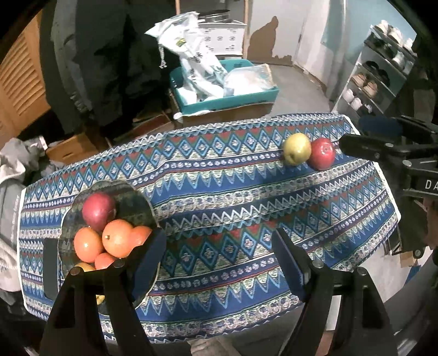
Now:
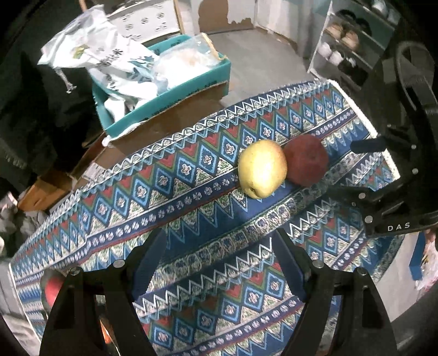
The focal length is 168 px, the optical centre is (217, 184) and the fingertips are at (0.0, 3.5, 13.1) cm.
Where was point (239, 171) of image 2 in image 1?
[284, 147]
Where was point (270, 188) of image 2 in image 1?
[302, 157]
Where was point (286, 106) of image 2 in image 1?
[312, 124]
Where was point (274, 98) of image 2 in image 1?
[306, 117]
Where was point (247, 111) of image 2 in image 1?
[289, 120]
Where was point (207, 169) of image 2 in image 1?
[263, 144]
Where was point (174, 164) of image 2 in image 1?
[244, 135]
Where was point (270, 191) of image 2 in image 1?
[302, 158]
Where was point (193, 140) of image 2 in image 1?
[258, 126]
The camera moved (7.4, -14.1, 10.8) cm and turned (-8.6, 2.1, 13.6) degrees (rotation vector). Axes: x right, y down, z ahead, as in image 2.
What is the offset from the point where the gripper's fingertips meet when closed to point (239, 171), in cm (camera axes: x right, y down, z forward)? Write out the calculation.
Same point in image 1: (284, 147)
Lens distortion: too large to triangulate
Estimated depth ≈ 20.4 cm
Right of the camera = (x − centre x) × depth ÷ focal length = (239 − 217) × 20.4 ÷ 168 = 2.7 cm
Down from the camera = (y − centre y) × depth ÷ focal length = (171 − 184) × 20.4 ÷ 168 = -1.6 cm
Offset = (right, down, depth) − fingertips = (2.7, -1.6, 20.4) − (0.0, 3.5, 13.1) = (2.7, -5.1, 7.3) cm
Would the fingertips close on that exact spot? no
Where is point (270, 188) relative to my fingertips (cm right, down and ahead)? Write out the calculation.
Same point in image 1: (302, 157)
Lens distortion: too large to triangulate
Estimated depth ≈ 18.6 cm
Right of the camera ≈ 6.1 cm
Down from the camera ≈ 0.4 cm
Offset = (right, down, depth) − fingertips = (6.1, 0.4, 18.6) − (0.0, 3.5, 13.1) = (6.1, -3.1, 5.5) cm
Would the fingertips close on that exact spot? no
